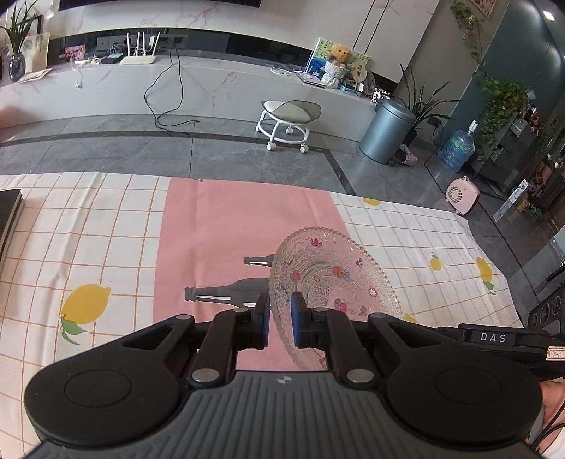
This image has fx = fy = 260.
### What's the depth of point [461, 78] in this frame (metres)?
The camera is 1.581 metres from point [461, 78].

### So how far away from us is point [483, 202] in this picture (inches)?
Point [483, 202] sits about 77.5 inches away.

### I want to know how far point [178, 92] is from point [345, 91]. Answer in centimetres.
Roughly 100.6 centimetres.

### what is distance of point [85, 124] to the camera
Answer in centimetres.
About 103.7 centimetres from the camera.

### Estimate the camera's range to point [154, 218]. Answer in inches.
That's 13.3 inches.

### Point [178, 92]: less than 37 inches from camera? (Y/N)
N.

